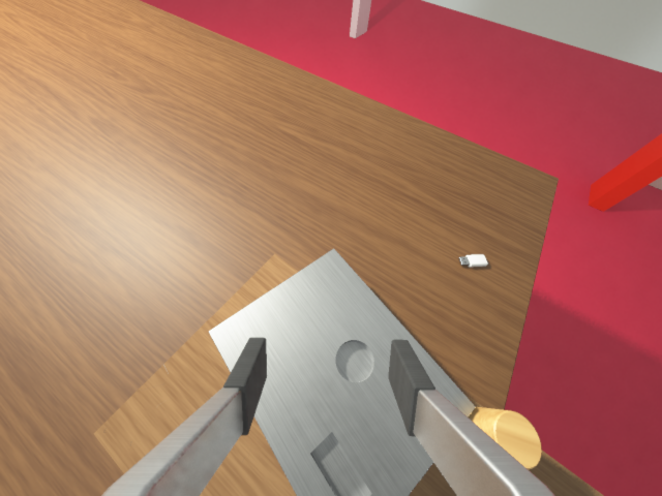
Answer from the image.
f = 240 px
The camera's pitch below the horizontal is 60°.
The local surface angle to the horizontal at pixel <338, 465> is 0°.
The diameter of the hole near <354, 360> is 3.7 cm.
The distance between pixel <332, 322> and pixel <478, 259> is 23.9 cm.
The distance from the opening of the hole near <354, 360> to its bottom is 1.0 cm.
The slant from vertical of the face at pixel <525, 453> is 90°.
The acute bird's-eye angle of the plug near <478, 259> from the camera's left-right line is 5°.
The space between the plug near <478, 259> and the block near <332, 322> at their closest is 15.0 cm.
